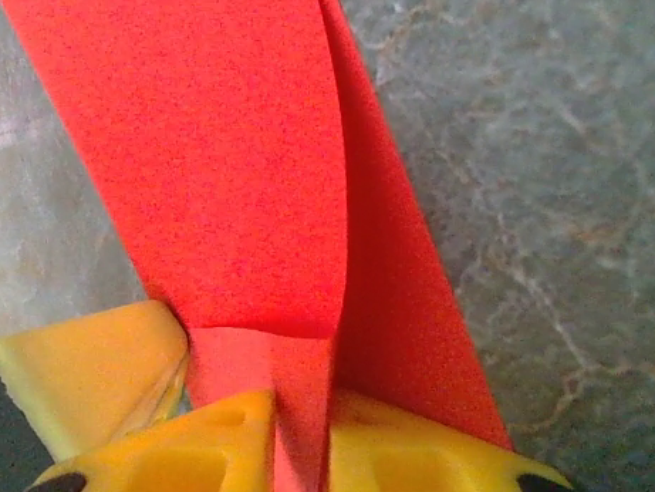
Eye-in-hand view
the depth at the surface at (478, 450)? (in inches) Number only.
Answer: 2.8
how far between the surface at (348, 431) and the sheet @ (209, 127)
(in inches) Number only.
Answer: 2.1
From this vantage point, how far off is the surface at (471, 218)? (in inches) Number only.
Answer: 2.4
